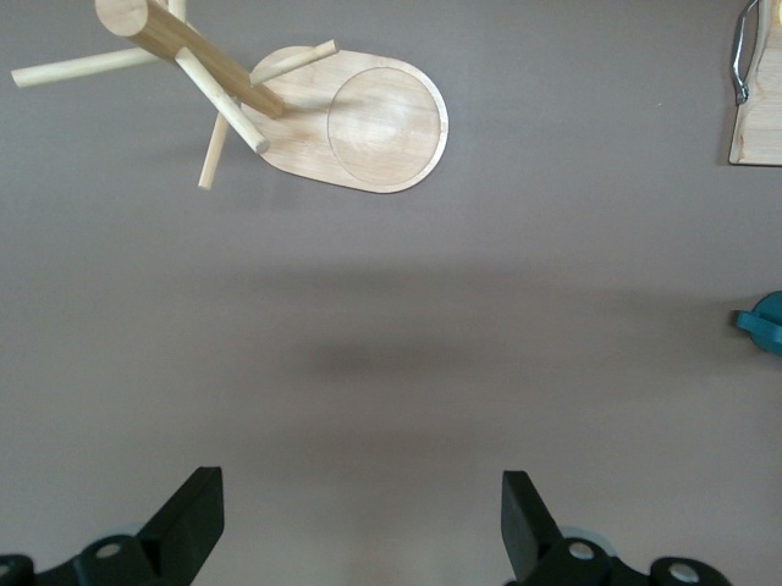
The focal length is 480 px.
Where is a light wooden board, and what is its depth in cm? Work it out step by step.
Position in the image: (362, 125)
Edges: (286, 105), (446, 138)
Size in pixels = √((446 - 286)² + (138 - 105)²) = 163 px
True size ≈ 17.1 cm
Distance = focal length · true size / size in pixels = 480 · 17.1 / 163 = 50.4 cm
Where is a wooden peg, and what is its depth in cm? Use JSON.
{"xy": [144, 23], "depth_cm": 22.1}
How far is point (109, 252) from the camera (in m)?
0.53
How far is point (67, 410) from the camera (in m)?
0.58
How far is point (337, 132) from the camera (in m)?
0.50
